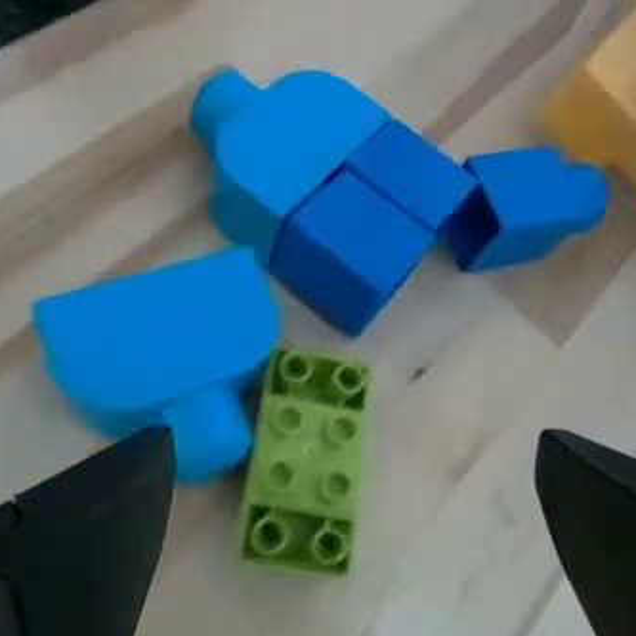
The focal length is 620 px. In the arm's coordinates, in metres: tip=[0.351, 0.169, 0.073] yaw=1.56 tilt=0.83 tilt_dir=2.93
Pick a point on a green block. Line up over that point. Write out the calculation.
Green block: at (308, 455)
Spot straight below the gripper: (287, 519)
Offset right in the image: about 0.006 m
Offset up in the image: about 0.018 m
Image right, in the arm's axes = (cos(yaw), sin(yaw)) = (cos(1.56), sin(1.56)) = (0.011, 1.000)
Image up, in the arm's axes = (-sin(yaw), cos(yaw)) = (-1.000, 0.011)
Move = offset right * image right + offset up * image up = 0.006 * (0.011, 1.000) + 0.018 * (-1.000, 0.011) = (-0.018, 0.006) m
Goal = tip + move = (0.351, 0.169) + (-0.018, 0.006) = (0.333, 0.175) m
Distance to move = sqrt((-0.018)^2 + 0.006^2) = 0.019 m
Lined up already (within 0.02 m)? 0.019 < 0.02, so yes
